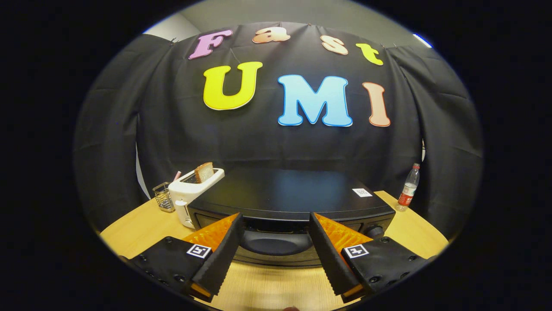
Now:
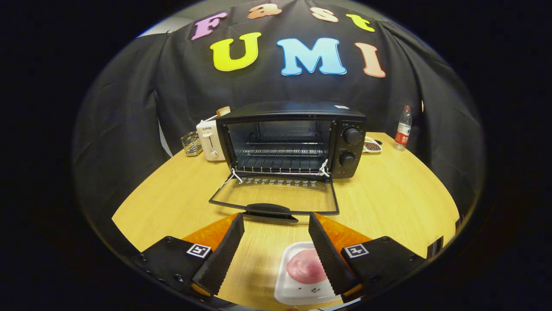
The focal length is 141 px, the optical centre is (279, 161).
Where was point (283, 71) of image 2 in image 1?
[281, 120]
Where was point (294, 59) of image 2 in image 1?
[295, 104]
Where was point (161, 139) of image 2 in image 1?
[138, 173]
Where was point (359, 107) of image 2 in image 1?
[360, 166]
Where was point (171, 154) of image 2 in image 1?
[148, 195]
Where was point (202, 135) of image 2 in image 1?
[175, 202]
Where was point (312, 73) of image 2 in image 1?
[313, 124]
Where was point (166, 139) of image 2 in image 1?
[142, 174]
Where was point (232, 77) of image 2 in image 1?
[221, 118]
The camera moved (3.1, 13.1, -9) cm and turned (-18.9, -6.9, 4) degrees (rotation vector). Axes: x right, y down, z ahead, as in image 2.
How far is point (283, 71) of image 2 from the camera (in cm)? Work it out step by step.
Match in image 1: (281, 120)
Lens distortion: too large to triangulate
Estimated depth ~ 58.3 cm
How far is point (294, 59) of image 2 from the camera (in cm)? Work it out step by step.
Match in image 1: (295, 104)
Lens distortion: too large to triangulate
Estimated depth ~ 54.0 cm
